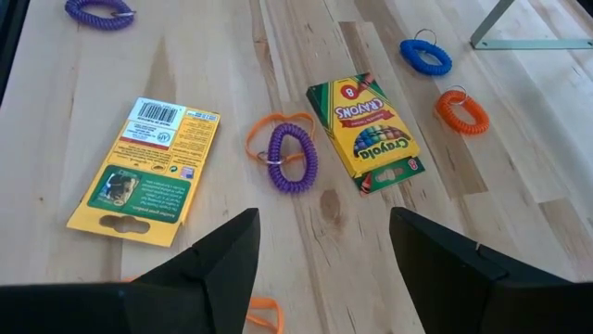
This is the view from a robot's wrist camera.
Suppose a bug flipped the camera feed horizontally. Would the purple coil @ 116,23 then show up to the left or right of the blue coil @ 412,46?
Right.
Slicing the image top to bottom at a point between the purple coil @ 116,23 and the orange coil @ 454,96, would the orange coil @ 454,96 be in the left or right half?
Right.
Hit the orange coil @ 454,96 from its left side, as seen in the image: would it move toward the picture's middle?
No.
